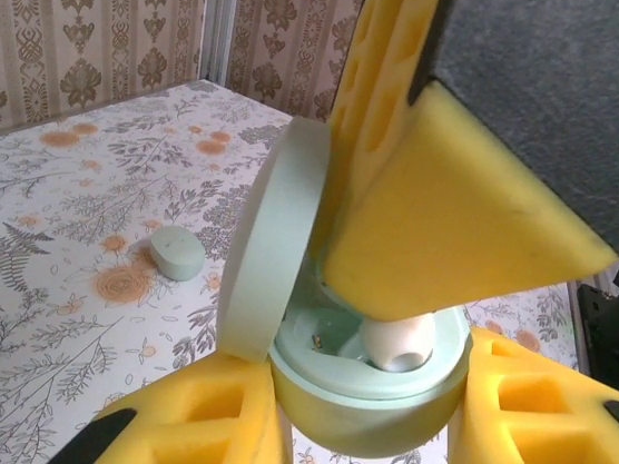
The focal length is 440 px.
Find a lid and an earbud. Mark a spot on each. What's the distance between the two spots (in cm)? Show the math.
Lid: pixel (271, 238), depth ≈ 5.9 cm
Earbud: pixel (399, 346), depth ≈ 7.0 cm
Offset in the image plane ≈ 2.6 cm
Depth offset = 7.0 - 5.9 = 1.1 cm
Straight-line distance = √(offset in the image plane² + depth offset²) = √(2.6² + 1.1²) = 2.8 cm
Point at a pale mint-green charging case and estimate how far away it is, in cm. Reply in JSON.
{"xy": [362, 411], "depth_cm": 6.6}
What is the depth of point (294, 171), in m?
0.063
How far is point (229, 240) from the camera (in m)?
0.469
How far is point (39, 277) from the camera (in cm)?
36.2
